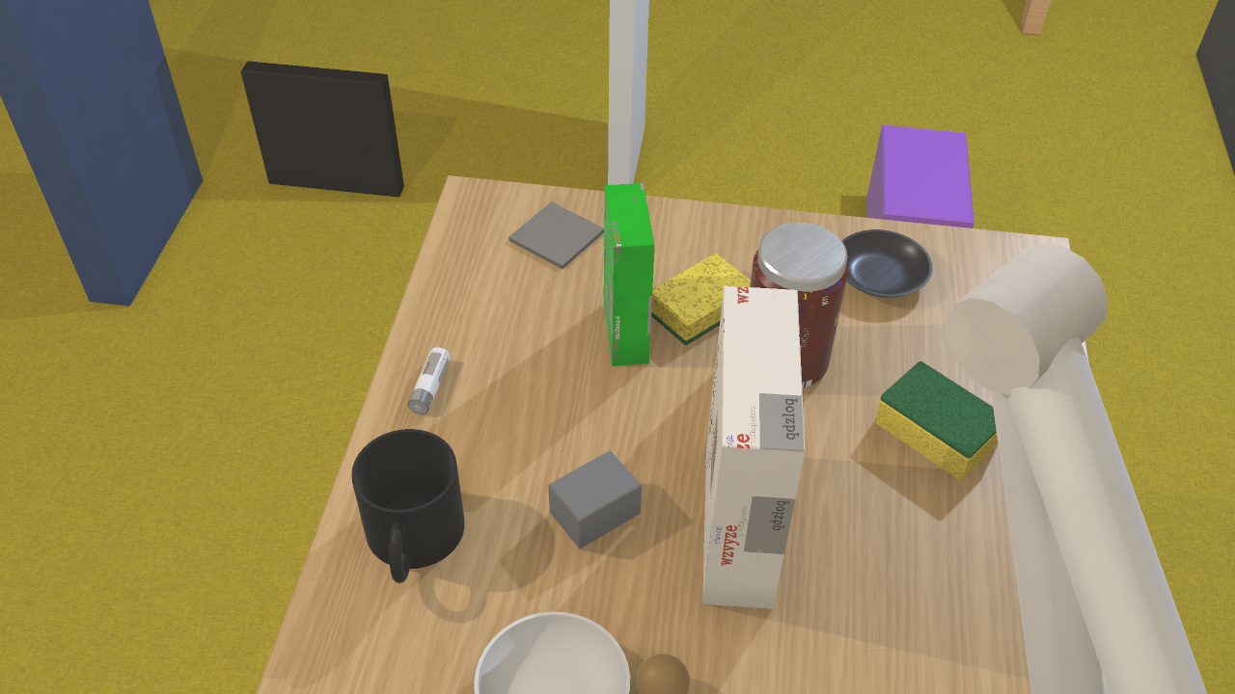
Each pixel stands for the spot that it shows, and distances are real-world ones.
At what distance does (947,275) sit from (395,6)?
237.5 cm

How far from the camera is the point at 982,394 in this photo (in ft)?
3.910

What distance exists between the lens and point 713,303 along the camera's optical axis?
1.228 metres

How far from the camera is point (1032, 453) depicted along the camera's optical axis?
23.65 inches

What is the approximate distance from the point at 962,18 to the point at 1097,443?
295.8 centimetres

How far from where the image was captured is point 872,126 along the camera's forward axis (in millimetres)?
2969

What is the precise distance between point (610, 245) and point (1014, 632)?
0.487 m

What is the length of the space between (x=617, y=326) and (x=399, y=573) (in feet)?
1.063

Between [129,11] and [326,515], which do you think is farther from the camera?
[129,11]

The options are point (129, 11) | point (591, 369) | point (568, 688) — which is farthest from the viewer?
point (129, 11)

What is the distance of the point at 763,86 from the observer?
3078mm

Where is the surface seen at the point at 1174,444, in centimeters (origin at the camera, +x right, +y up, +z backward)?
(105.5, -18.5, -230.8)

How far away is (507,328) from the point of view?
4.083 ft

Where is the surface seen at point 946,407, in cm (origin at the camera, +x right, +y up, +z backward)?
(30.4, -5.6, -112.8)

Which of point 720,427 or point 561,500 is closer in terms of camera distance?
point 720,427

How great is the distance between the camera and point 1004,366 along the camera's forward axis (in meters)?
0.600

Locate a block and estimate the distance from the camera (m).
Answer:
[594, 498], 1.047 m

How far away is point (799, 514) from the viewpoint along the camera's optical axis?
3.585ft
